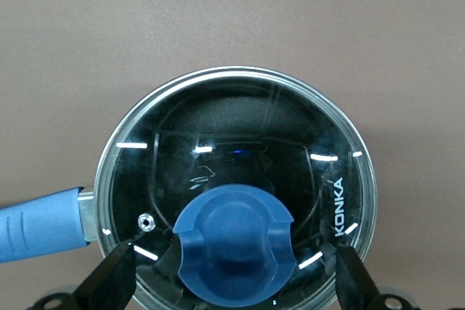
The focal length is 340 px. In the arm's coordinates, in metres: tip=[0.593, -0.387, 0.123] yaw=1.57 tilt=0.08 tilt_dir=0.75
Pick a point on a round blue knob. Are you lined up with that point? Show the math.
Round blue knob: pixel (233, 230)
Going straight down, the gripper lands at: (237, 251)
Offset right in the image ≈ -0.001 m
Offset up in the image ≈ 0.010 m
Image right, in the arm's axes = (cos(yaw), sin(yaw)) = (cos(1.57), sin(1.57)) = (0.001, 1.000)
Image up, in the arm's axes = (-sin(yaw), cos(yaw)) = (-1.000, 0.001)
Move = offset right × image right + offset up × image up = -0.001 × (0.001, 1.000) + 0.010 × (-1.000, 0.001) = (-0.010, -0.001) m
Target = tip + move = (0.593, -0.387) + (-0.010, -0.001) = (0.583, -0.388) m
Length of the move = √((-0.010)² + (-0.001)²) = 0.010 m
Lined up (within 0.02 m)? 0.010 < 0.02, so yes
